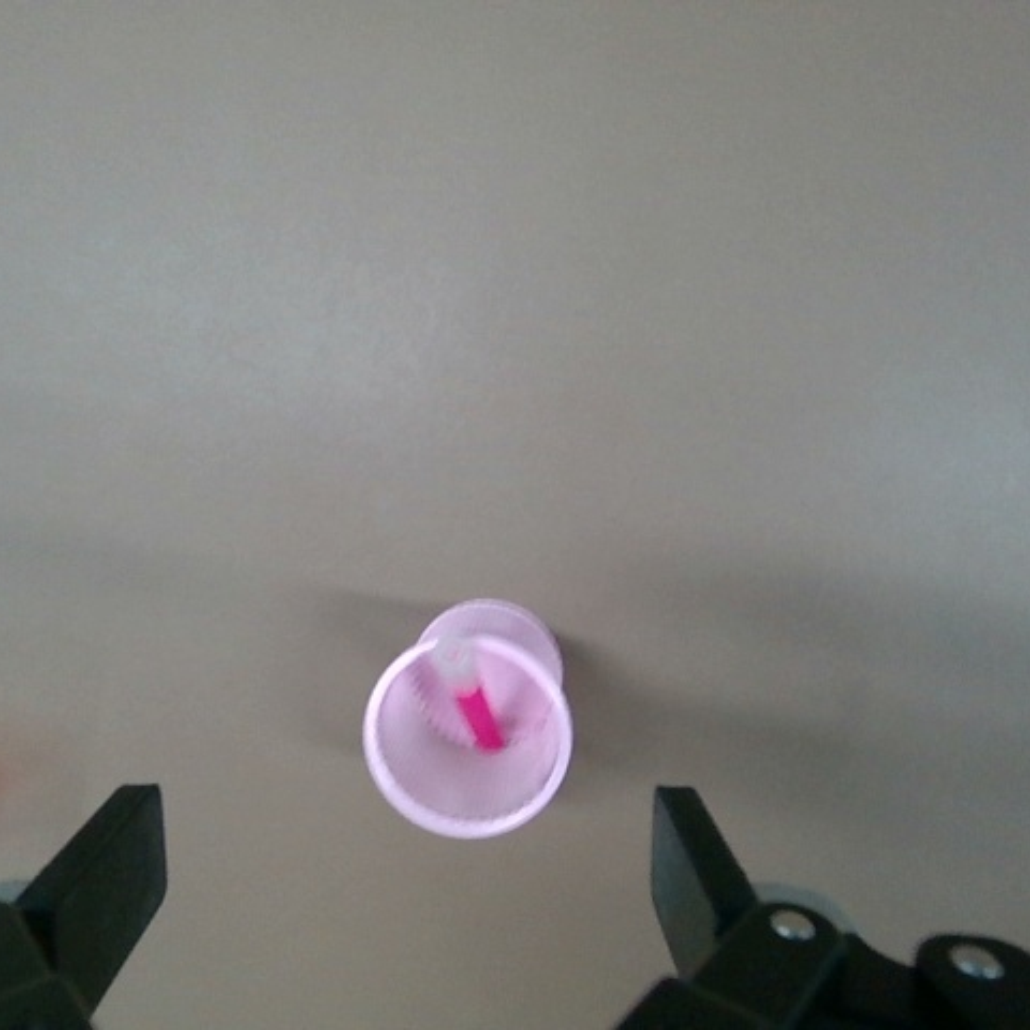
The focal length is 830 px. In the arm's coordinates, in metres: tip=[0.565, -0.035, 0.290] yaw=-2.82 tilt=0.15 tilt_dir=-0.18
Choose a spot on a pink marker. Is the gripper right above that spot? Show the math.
Pink marker: pixel (451, 655)
Where the gripper would land: (505, 641)
Gap right in the image ≈ -0.017 m
Gap up in the image ≈ 0.005 m
Image right, in the arm's axes = (cos(yaw), sin(yaw)) = (cos(-2.82), sin(-2.82)) = (-0.949, -0.316)
Image up, in the arm's axes = (-sin(yaw), cos(yaw)) = (0.316, -0.949)
Move = gap right × image right + gap up × image up = -0.017 × (-0.949, -0.316) + 0.005 × (0.316, -0.949) = (0.018, 0.001) m
New position = tip + move = (0.565, -0.035) + (0.018, 0.001) = (0.583, -0.034) m
Distance to move = √(0.018² + 0.001²) = 0.018 m
Lined up (within 0.02 m)? 0.018 < 0.02, so yes
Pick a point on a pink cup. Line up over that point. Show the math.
Pink cup: pixel (458, 788)
Where the gripper would land: (505, 641)
Gap right in the image ≈ -0.023 m
Gap up in the image ≈ -0.067 m
Image right, in the arm's axes = (cos(yaw), sin(yaw)) = (cos(-2.82), sin(-2.82)) = (-0.949, -0.316)
Image up, in the arm's axes = (-sin(yaw), cos(yaw)) = (0.316, -0.949)
Move = gap right × image right + gap up × image up = -0.023 × (-0.949, -0.316) + (-0.067) × (0.316, -0.949) = (0.001, 0.071) m
New position = tip + move = (0.565, -0.035) + (0.001, 0.071) = (0.566, 0.036) m
Distance to move = √(0.001² + 0.071²) = 0.071 m
Lined up already (within 0.02 m)? 0.071 ≥ 0.02, so no
